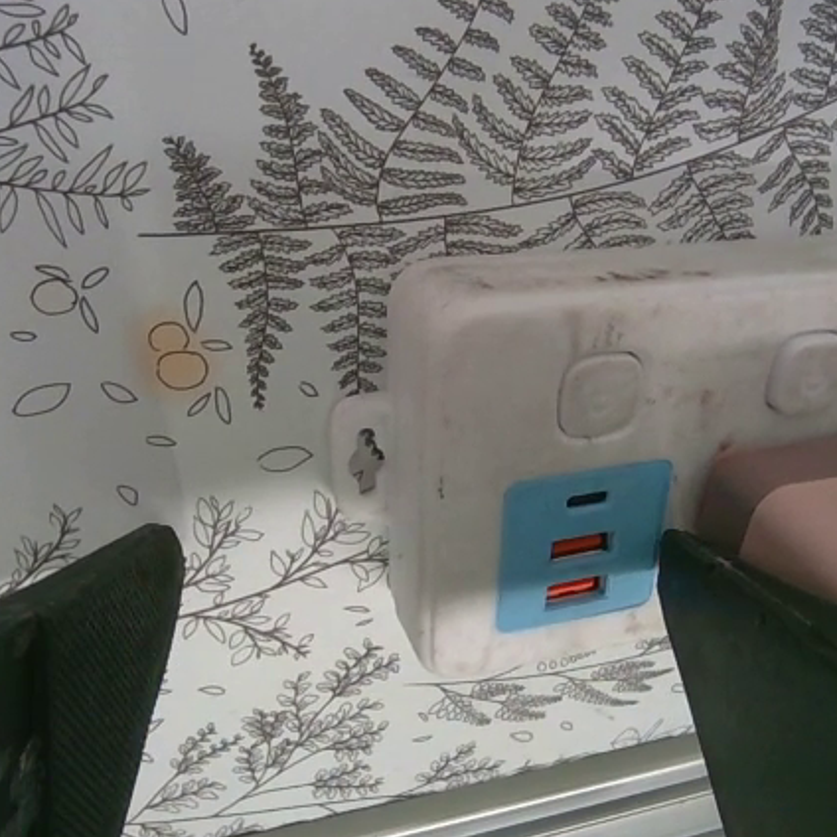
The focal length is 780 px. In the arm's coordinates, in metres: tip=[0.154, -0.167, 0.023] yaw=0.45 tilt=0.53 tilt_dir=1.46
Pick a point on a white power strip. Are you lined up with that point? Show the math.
White power strip: pixel (520, 395)
Spot straight below the gripper: (415, 543)
Error right in the picture ≈ 0.014 m
Error up in the picture ≈ 0.034 m
Picture right, in the arm's axes = (cos(yaw), sin(yaw)) = (cos(0.45), sin(0.45)) = (0.900, 0.435)
Picture up, in the arm's axes = (-sin(yaw), cos(yaw)) = (-0.435, 0.900)
Move = error right × picture right + error up × picture up = 0.014 × (0.900, 0.435) + 0.034 × (-0.435, 0.900) = (-0.002, 0.037) m
Target = tip + move = (0.154, -0.167) + (-0.002, 0.037) = (0.152, -0.130) m
Length of the move = √((-0.002)² + 0.037²) = 0.037 m
Lined up (within 0.02 m)? 0.037 ≥ 0.02, so no
